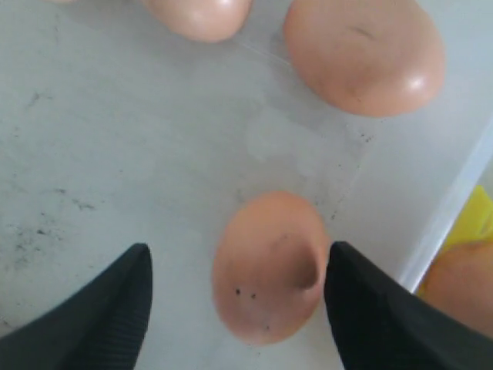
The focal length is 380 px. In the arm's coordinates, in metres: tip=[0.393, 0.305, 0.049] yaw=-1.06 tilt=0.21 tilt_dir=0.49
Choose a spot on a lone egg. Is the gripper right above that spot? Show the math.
Lone egg: pixel (266, 265)
Going straight down, the gripper lands at: (243, 268)
Error right in the picture ≈ 0.007 m
Error up in the picture ≈ 0.003 m
Picture right, in the arm's axes = (cos(yaw), sin(yaw)) = (cos(-1.06), sin(-1.06)) = (0.489, -0.872)
Picture up, in the arm's axes = (-sin(yaw), cos(yaw)) = (0.872, 0.489)
Move = error right × picture right + error up × picture up = 0.007 × (0.489, -0.872) + 0.003 × (0.872, 0.489) = (0.006, -0.005) m
Target = tip + move = (0.393, 0.305) + (0.006, -0.005) = (0.399, 0.300) m
Length of the move = √(0.006² + (-0.005)²) = 0.008 m
Lined up (within 0.02 m)? 0.008 < 0.02, so yes
